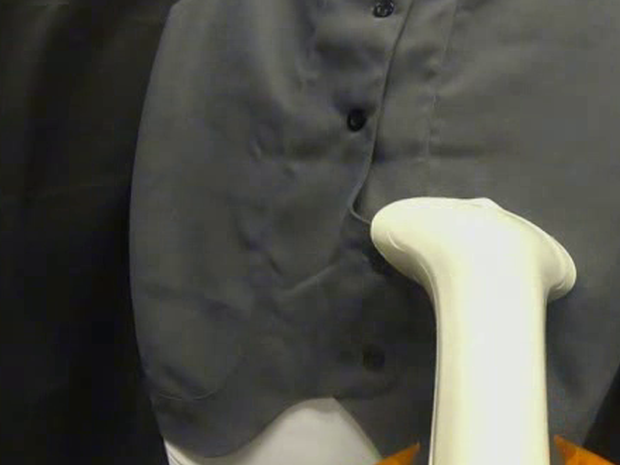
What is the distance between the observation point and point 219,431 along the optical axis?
1.224 ft

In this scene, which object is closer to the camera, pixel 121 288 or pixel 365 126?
pixel 365 126

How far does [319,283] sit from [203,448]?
8.61 inches

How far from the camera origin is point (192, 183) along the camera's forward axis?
0.384m

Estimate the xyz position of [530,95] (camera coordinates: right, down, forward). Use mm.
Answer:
(142, -111, 277)

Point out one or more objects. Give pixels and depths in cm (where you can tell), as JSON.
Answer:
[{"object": "grey shirt", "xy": [420, 143], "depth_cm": 31.2}, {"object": "garment steamer", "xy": [482, 438]}]

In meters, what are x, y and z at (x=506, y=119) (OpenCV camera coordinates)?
(0.127, -0.091, 0.284)

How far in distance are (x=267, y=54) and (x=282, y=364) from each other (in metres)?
0.279

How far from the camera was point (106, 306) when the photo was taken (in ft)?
2.825

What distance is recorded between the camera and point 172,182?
39.3 centimetres

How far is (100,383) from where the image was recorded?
2.698 feet

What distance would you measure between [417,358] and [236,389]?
0.538ft

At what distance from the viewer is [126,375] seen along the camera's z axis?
2.908 feet

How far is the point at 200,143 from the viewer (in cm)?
38.1

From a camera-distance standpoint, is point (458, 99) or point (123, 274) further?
point (123, 274)

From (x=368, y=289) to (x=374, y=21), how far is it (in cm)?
23.0

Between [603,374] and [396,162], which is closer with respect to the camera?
[603,374]

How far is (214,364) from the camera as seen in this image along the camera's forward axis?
37.3 cm
